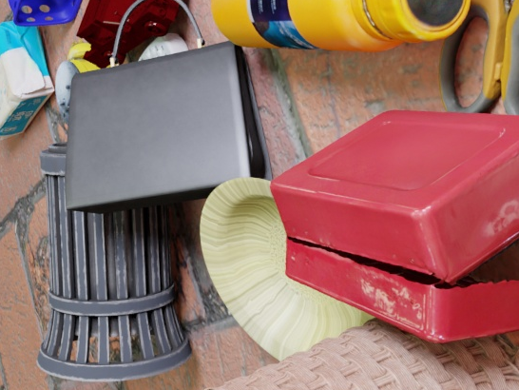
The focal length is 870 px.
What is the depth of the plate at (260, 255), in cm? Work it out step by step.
Edges: (217, 185), (333, 337)
Real span: about 15.8 cm
Apparent span = sqrt((333 - 217)^2 + (337 - 185)^2) = 191 px
Distance from the camera = focal length * real span / apparent span = 870 * 15.8 / 191 = 72.0 cm
